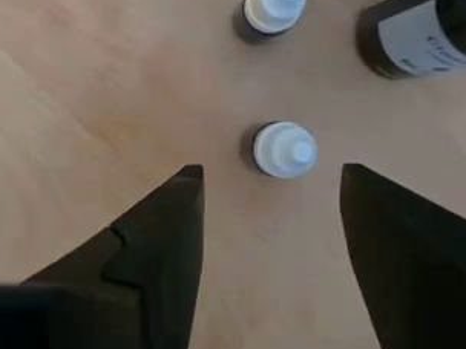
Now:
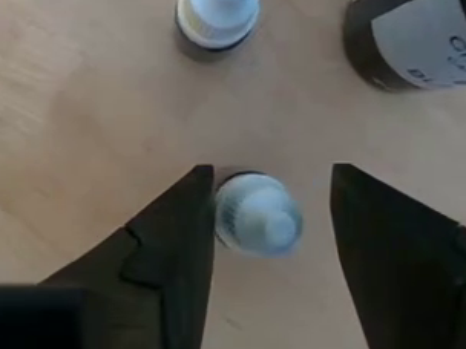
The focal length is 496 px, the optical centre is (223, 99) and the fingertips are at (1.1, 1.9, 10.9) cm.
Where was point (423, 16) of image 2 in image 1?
[412, 21]
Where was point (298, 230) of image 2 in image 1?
[314, 156]
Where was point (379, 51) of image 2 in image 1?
[382, 45]
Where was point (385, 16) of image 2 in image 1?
[388, 20]
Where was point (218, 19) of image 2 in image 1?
[279, 11]
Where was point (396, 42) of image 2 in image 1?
[393, 39]
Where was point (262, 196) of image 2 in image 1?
[290, 133]
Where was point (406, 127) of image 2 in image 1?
[397, 105]
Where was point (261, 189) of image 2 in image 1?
[289, 129]
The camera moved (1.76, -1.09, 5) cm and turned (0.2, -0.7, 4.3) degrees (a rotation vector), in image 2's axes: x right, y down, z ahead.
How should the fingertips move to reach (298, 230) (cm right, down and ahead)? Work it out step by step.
Same point in image 1: (314, 156)
Lens distortion: small
Corrected for the turn = (314, 156) rotated by (-0.2, 0.7, -4.3) degrees = (324, 151)
Disparity in y = 151 - 230 = -79 px
Pixels from centre = 151 - 99 = 52 px
Depth = (focal length × move down - pixels from centre × move ahead) / disparity = (496 × (-1.09) - 52 × 5) / (-79) = (-540.64 - 260) / (-79) = -800.64 / (-79) = 10.1 cm
Right of the camera = (x - centre x) × depth / focal length = (298 - 223) × 10.1 / 496 = 1.5 cm
Down from the camera = (y - centre y) × depth / focal length = (230 - 99) × 10.1 / 496 = 2.7 cm
From the fingertips = (right, down, depth) - fingertips = (1.5, 2.7, 10.1) - (1.1, 1.9, 10.9) = (0.4, 0.8, -0.8) cm
Between the fingers? yes
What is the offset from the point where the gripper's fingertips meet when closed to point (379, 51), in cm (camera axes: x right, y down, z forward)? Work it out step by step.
Same point in image 1: (382, 45)
Lens distortion: small, but the shift is too small to rely on once the turn is undone
Depth by eye ≈ 12.3 cm
Right of the camera = (x - centre x) × depth / focal length = (379 - 223) × 12.3 / 496 = 3.9 cm
Down from the camera = (y - centre y) × depth / focal length = (51 - 99) × 12.3 / 496 = -1.2 cm
From the fingertips = (right, down, depth) - fingertips = (3.9, -1.2, 12.3) - (1.1, 1.9, 10.9) = (2.8, -3.1, 1.4) cm
Between the fingers? no
